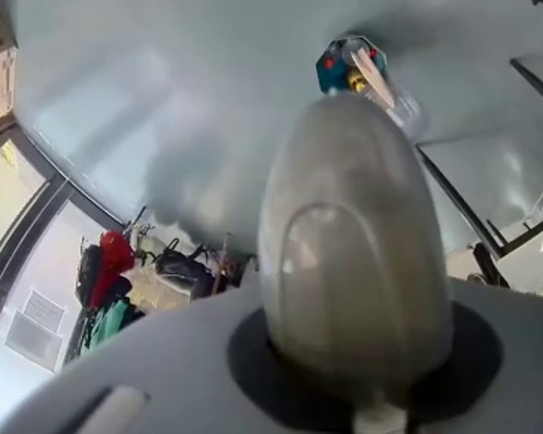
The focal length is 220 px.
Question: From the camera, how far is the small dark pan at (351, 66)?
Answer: The depth is 0.569m.

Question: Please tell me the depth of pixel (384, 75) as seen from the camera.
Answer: It's about 0.498m away.

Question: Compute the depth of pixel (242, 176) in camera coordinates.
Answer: The depth is 1.329m.

